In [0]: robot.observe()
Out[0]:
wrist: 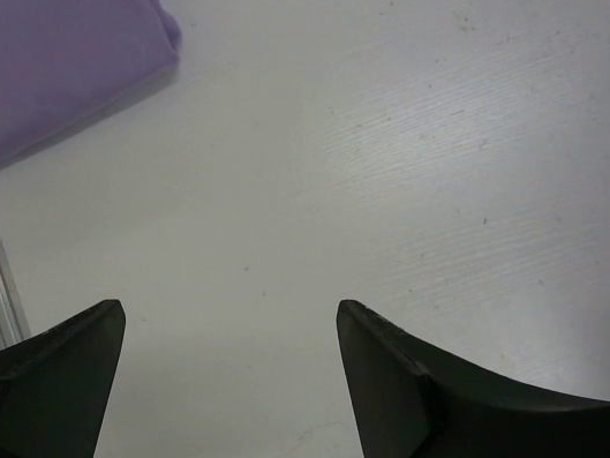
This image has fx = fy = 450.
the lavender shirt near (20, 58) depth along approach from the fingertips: 25.4 cm
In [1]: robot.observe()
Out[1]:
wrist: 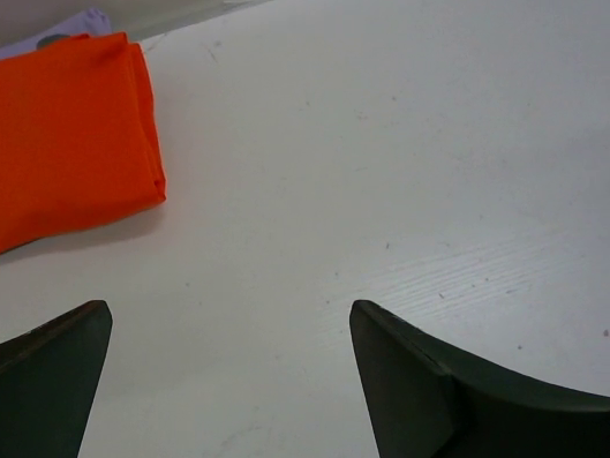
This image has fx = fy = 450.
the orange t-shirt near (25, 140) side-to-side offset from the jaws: left by 20.3 cm
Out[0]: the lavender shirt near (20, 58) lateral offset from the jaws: left by 16.5 cm
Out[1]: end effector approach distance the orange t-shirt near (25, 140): 28.2 cm
